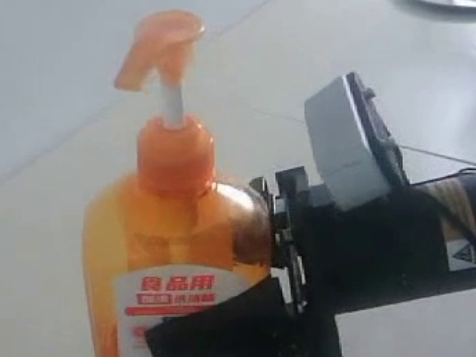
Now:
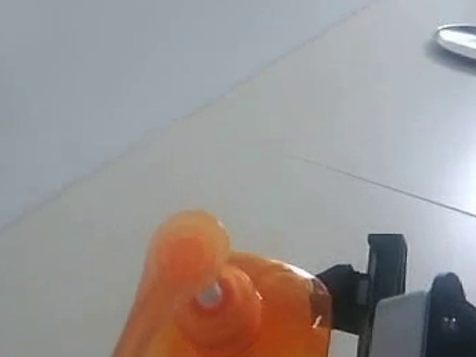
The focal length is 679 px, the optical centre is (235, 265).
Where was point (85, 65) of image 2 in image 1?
[40, 31]
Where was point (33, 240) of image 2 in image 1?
[4, 209]
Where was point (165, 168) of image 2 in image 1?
[132, 131]
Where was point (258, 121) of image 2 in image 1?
[223, 79]
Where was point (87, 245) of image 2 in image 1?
[58, 211]
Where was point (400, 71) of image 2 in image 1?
[365, 21]
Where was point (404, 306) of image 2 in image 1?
moved
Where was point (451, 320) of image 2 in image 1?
moved
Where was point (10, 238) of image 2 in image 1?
out of view
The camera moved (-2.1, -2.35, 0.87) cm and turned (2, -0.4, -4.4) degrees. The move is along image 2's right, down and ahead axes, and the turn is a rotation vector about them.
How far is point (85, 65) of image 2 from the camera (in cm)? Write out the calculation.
Same point in image 1: (40, 31)
Lens distortion: small
With the camera's turn undone = (40, 31) rotated by (-2, 0.4, 4.4) degrees = (65, 44)
Shift in y = 44 − 65 = -21 px
Pixels from centre = 44 − 265 = -221 px
Depth = (focal length × move down − pixels from centre × move ahead) ÷ shift = (679 × (-2.35) − (-221) × 0.87) ÷ (-21) = (-1595.65 − (-192.27)) ÷ (-21) = -1403.38 ÷ (-21) = 66.8 cm
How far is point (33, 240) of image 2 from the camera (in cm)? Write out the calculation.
Same point in image 1: (4, 209)
Lens distortion: small
With the camera's turn undone = (4, 209) rotated by (-2, 0.4, 4.4) degrees = (14, 216)
Shift in y = 216 − 240 = -24 px
Pixels from centre = 216 − 265 = -49 px
Depth = (focal length × move down − pixels from centre × move ahead) ÷ shift = (679 × (-2.35) − (-49) × 0.87) ÷ (-24) = (-1595.65 − (-42.63)) ÷ (-24) = -1553.02 ÷ (-24) = 64.7 cm
